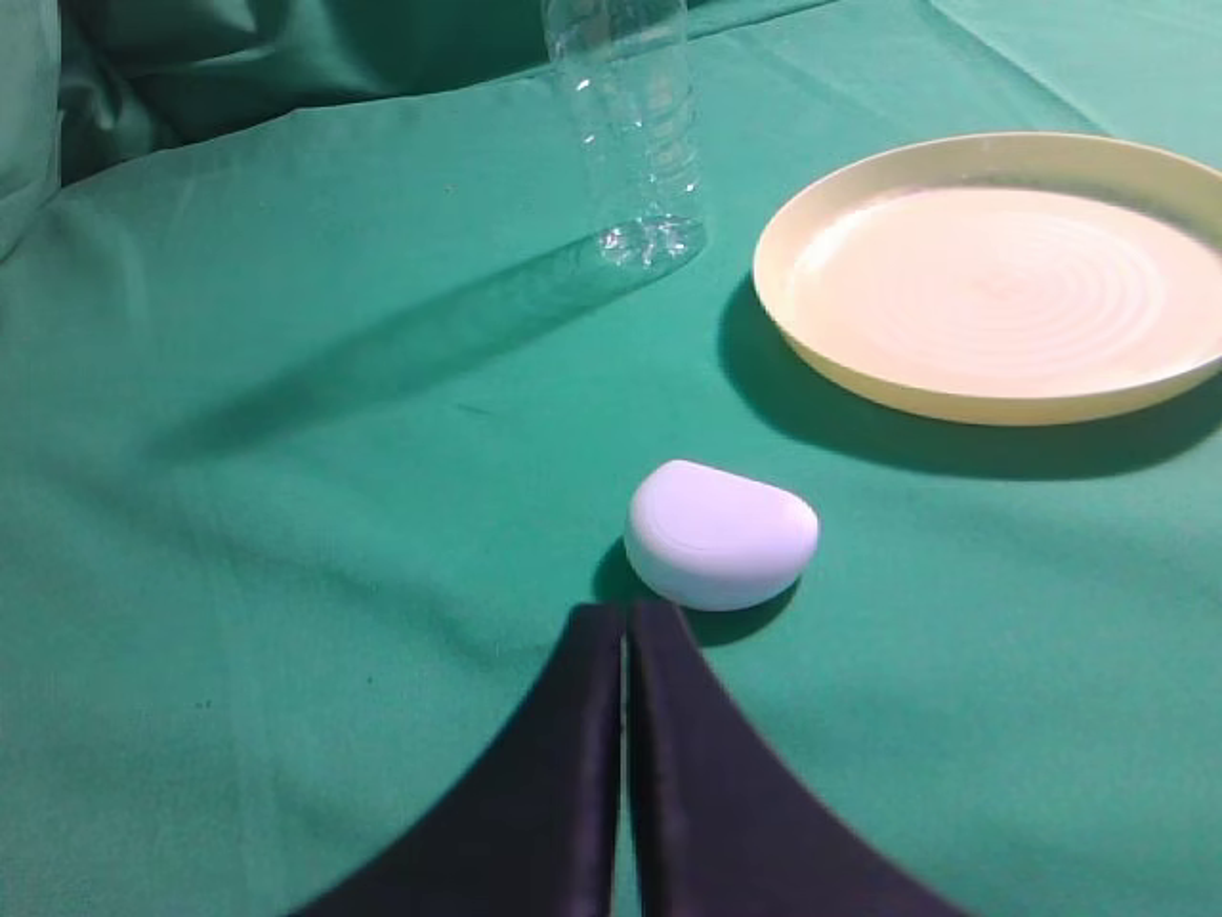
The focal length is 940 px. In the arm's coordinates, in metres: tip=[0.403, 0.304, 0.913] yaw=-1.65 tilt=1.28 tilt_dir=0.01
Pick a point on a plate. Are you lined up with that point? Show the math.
Plate: at (982, 277)
Spot straight below the gripper: below the image
Error right in the image ≈ 0.114 m
Error up in the image ≈ 0.255 m
Image right, in the arm's axes = (cos(yaw), sin(yaw)) = (cos(-1.65), sin(-1.65)) = (-0.079, -0.997)
Image up, in the arm's axes = (-sin(yaw), cos(yaw)) = (0.997, -0.079)
Move = error right × image right + error up × image up = 0.114 × (-0.079, -0.997) + 0.255 × (0.997, -0.079) = (0.245, -0.134) m
Goal = tip + move = (0.403, 0.304) + (0.245, -0.134) = (0.648, 0.170) m
Length of the move = √(0.245² + (-0.134)²) = 0.279 m
Lined up (within 0.02 m)? 0.279 ≥ 0.02, so no
